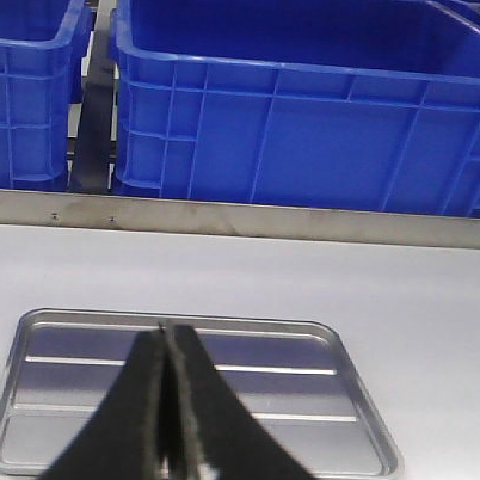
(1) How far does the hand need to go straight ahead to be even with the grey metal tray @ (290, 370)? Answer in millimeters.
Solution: 252 millimeters
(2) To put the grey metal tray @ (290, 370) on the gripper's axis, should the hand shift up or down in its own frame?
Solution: down
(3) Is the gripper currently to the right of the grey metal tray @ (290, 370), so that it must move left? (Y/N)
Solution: N
